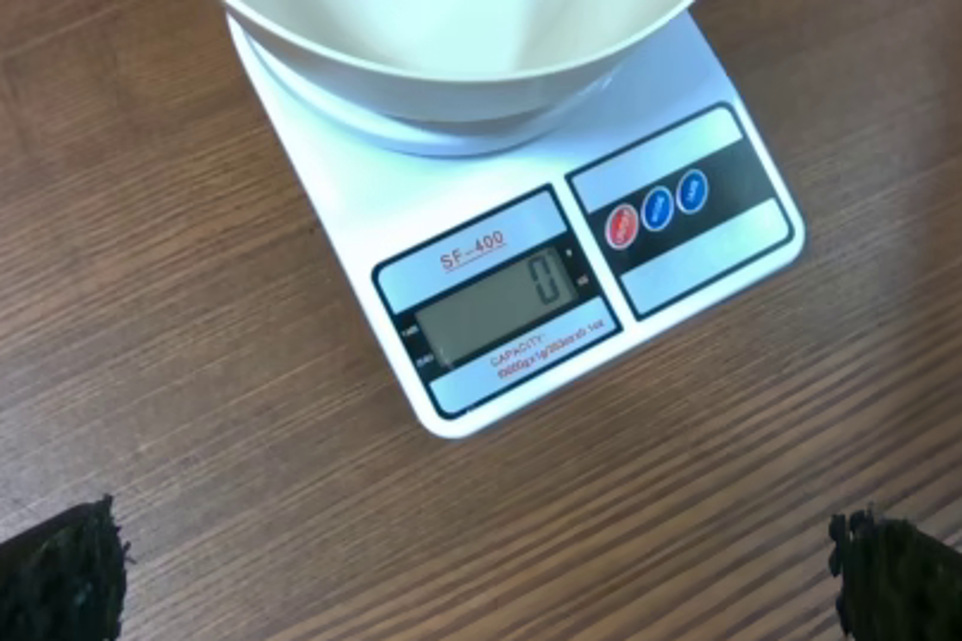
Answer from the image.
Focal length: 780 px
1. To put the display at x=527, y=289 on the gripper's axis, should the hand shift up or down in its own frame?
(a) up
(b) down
(b)
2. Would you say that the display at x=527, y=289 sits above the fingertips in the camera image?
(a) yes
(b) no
(a)
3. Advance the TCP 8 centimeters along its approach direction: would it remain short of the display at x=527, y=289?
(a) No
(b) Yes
(b)
